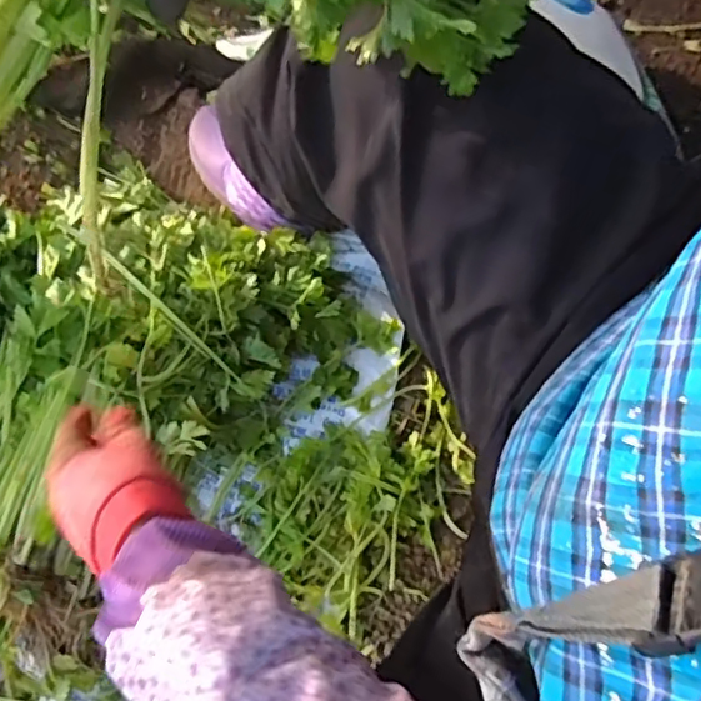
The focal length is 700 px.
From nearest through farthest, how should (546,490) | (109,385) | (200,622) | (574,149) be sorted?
1. (546,490)
2. (200,622)
3. (574,149)
4. (109,385)

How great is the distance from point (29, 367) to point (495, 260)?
0.49 meters

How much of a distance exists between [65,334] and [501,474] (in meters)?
0.51

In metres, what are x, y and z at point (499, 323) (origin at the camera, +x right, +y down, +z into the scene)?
(0.094, -0.016, 0.460)

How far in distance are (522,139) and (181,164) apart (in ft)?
2.21

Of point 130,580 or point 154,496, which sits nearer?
point 130,580

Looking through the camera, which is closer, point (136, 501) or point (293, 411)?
point (136, 501)

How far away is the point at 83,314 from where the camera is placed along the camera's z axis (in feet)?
2.34

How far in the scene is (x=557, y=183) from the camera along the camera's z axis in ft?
1.45

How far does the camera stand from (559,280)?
444 mm

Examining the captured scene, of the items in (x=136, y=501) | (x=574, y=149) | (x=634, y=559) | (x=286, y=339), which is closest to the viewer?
(x=634, y=559)

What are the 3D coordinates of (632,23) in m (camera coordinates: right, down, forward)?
(0.390, -0.453, 1.045)

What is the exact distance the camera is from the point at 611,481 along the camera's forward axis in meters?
0.24

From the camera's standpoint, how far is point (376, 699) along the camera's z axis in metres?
0.32

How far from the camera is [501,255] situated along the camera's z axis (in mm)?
455

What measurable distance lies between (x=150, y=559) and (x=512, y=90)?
352 millimetres

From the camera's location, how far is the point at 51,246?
0.77 metres

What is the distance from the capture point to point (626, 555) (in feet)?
0.79

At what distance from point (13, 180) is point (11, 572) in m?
0.60

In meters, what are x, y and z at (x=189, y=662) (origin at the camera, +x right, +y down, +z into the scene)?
(-0.073, 0.142, 0.304)

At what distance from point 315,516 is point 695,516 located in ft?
1.88

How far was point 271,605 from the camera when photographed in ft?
1.07

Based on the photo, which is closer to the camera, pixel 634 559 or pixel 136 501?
pixel 634 559
